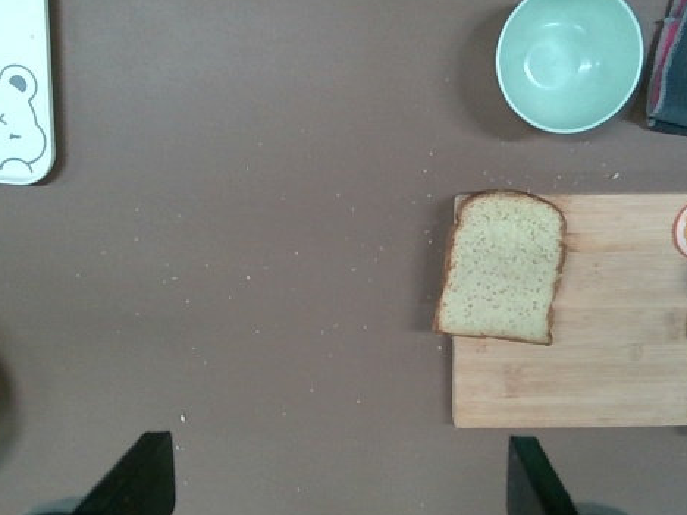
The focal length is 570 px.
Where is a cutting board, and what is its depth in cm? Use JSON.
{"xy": [620, 361], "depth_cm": 55.9}
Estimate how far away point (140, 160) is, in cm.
54.2
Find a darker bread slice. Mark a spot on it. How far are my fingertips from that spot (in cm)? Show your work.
Where the fingertips would meet: at (346, 449), depth ≈ 16.4 cm
Darker bread slice: at (505, 254), depth ≈ 51.9 cm
Forward = object depth − fingertip depth = 51.9 − 16.4 = 35.5 cm
Right of the fingertips ≈ 12.2 cm
Down from the fingertips ≈ -4.9 cm
Total distance = √(forward² + right² + down²) = √(35.5² + 12.2² + (-4.9)²) = 37.9 cm
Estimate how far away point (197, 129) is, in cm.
53.4
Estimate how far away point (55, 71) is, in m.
0.53
